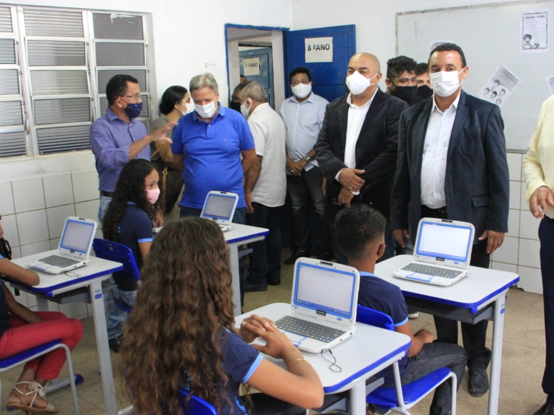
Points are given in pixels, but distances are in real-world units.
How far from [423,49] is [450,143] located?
2144 millimetres

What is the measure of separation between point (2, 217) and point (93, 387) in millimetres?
1299

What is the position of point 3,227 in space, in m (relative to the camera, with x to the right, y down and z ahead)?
(-1.73, 0.13, 4.01)

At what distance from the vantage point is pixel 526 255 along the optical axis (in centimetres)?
453

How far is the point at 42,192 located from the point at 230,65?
2.26 meters

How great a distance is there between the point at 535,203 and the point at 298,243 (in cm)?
324

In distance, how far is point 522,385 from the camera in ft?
10.2

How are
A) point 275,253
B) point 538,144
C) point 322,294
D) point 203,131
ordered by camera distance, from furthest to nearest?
1. point 275,253
2. point 203,131
3. point 538,144
4. point 322,294

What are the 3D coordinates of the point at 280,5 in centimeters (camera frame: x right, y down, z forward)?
(4, -185, 571)

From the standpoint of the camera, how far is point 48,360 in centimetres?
299

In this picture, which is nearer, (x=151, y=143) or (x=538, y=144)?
(x=538, y=144)

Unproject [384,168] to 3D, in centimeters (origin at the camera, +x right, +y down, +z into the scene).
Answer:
(63, -23, 360)

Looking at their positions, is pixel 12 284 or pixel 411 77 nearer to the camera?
pixel 12 284

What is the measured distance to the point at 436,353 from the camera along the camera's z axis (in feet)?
7.70

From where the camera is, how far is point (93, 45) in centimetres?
446

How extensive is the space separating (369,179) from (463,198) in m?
0.81

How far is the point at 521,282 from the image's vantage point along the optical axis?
458cm

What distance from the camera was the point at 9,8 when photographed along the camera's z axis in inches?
158

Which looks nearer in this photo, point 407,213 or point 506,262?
point 407,213

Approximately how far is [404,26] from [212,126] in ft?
6.15

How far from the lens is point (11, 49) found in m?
4.07

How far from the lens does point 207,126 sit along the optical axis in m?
4.18

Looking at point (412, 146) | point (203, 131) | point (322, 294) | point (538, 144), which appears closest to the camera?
point (322, 294)
